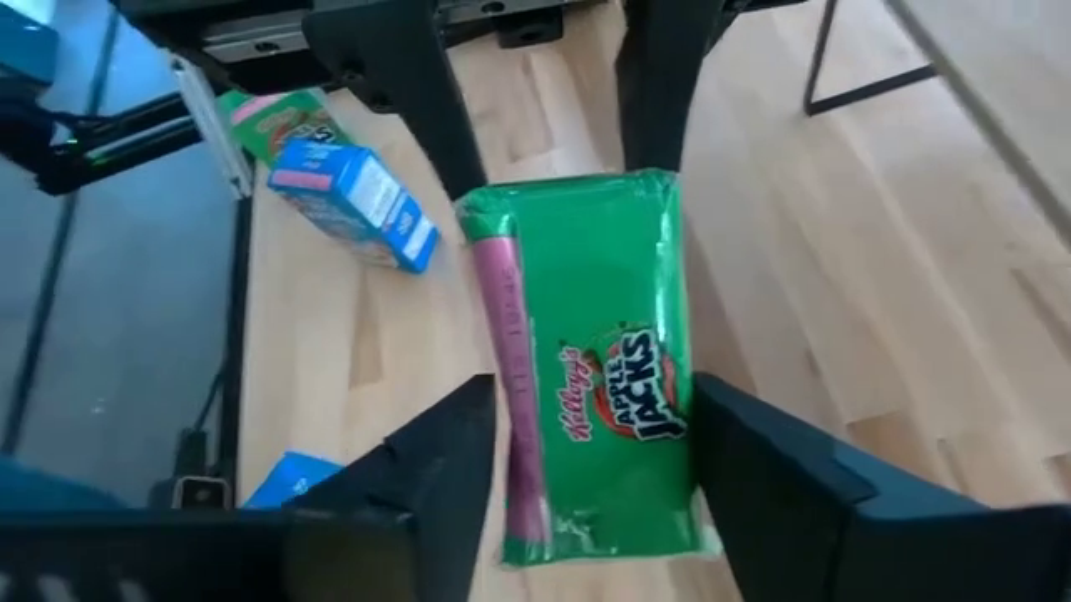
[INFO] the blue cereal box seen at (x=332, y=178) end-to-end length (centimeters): 13.5
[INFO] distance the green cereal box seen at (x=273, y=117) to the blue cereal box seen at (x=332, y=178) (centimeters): 12.0
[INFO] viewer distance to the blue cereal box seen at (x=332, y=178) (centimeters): 36.7
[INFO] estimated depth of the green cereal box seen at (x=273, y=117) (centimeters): 43.5
